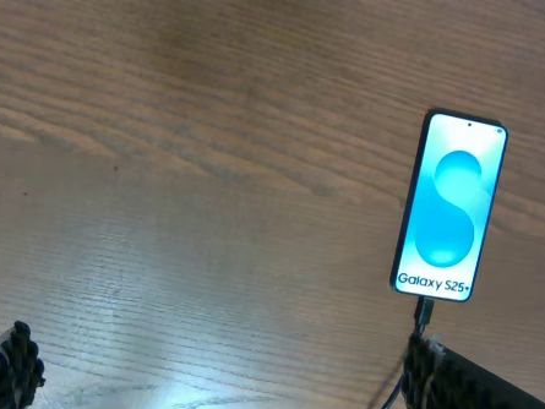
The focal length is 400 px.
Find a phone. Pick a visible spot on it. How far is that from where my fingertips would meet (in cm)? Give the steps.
Where the fingertips would meet: at (219, 362), depth ≈ 9.5 cm
Phone: at (458, 163), depth ≈ 33.7 cm
Forward = object depth - fingertip depth = 33.7 - 9.5 = 24.2 cm
Right of the fingertips ≈ 20.1 cm
Down from the fingertips ≈ -8.3 cm
Distance = √(forward² + right² + down²) = √(24.2² + 20.1² + (-8.3)²) = 32.5 cm
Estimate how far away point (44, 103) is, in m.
0.30
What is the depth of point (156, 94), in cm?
31.0
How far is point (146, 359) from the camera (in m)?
0.33
